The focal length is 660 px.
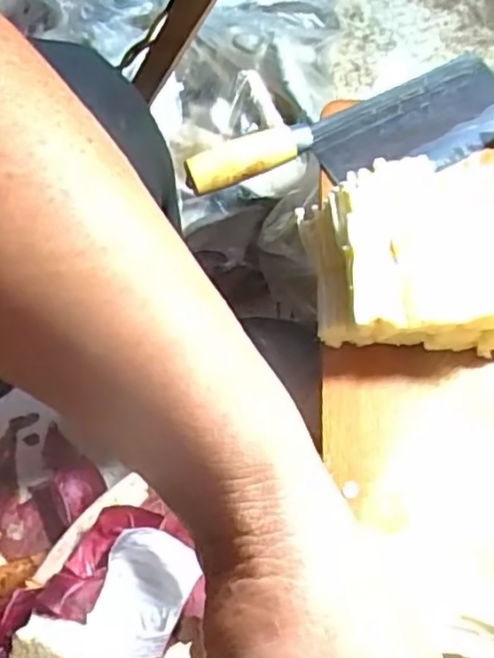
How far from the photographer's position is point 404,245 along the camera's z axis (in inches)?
16.40

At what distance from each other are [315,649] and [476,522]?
23.4 cm

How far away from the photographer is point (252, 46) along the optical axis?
639 millimetres

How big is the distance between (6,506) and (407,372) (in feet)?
1.423

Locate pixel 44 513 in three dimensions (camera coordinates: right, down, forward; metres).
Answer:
(-0.198, 0.180, 0.650)

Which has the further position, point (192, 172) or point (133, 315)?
point (192, 172)

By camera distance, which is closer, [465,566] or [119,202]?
[119,202]

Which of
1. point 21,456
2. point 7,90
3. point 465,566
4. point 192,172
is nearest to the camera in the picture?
point 7,90

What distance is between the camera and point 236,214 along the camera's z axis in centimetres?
67.3

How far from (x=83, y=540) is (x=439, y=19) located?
2.867ft

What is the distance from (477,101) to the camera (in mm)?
526

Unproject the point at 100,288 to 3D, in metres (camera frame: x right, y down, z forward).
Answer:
(-0.041, -0.011, 0.187)

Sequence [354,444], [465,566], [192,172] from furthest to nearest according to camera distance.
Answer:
[192,172]
[354,444]
[465,566]

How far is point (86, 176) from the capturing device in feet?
0.628

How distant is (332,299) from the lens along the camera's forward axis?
1.383 feet

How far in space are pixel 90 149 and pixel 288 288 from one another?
1.726 ft

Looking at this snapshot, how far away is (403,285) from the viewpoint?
401 millimetres

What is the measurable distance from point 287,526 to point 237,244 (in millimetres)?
513

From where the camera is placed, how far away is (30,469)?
673 mm

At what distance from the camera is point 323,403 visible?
16.70 inches

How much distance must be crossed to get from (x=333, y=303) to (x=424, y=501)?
13.1 centimetres

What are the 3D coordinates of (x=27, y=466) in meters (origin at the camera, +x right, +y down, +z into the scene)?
(-0.223, 0.140, 0.674)

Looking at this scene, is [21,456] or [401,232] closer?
[401,232]
